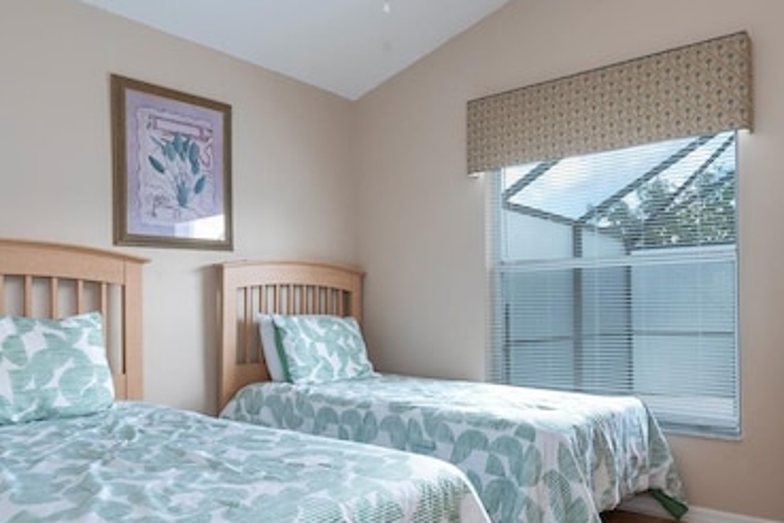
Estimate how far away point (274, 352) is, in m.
3.26
